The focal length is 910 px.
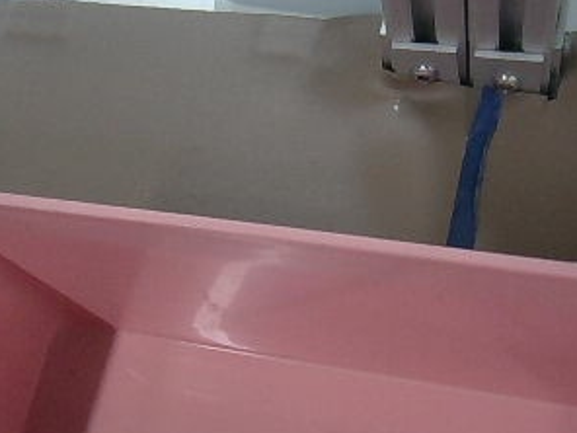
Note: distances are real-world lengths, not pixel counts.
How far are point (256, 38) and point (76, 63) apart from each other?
8.4cm

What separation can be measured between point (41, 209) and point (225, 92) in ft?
0.50

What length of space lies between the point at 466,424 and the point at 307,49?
0.17m

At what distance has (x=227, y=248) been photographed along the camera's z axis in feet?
0.82

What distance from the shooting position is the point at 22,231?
0.908 ft

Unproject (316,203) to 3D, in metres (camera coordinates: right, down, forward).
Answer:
(0.011, -0.005, 0.362)

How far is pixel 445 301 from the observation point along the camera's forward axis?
0.819ft

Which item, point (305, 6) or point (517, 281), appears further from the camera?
point (305, 6)

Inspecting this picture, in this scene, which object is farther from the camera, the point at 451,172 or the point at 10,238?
the point at 451,172

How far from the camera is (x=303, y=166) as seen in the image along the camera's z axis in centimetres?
37.1

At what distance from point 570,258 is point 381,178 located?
0.254 ft

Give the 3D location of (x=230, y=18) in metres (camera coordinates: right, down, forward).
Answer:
(-0.026, -0.087, 0.410)

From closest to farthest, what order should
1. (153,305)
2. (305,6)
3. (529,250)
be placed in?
1. (153,305)
2. (529,250)
3. (305,6)

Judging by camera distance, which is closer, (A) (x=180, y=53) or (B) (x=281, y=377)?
(B) (x=281, y=377)

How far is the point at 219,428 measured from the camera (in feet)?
1.08

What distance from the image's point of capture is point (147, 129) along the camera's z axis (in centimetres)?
39.4

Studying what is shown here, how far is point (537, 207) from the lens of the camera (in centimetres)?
34.2

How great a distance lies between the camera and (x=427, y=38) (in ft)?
1.19

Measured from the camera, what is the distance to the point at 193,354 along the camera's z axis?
34.3cm

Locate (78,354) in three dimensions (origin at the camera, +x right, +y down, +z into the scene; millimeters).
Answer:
(-83, 54, 351)

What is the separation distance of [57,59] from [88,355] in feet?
0.48

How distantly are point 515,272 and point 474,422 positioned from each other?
10.7 centimetres

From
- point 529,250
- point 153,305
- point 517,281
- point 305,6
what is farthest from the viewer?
point 305,6
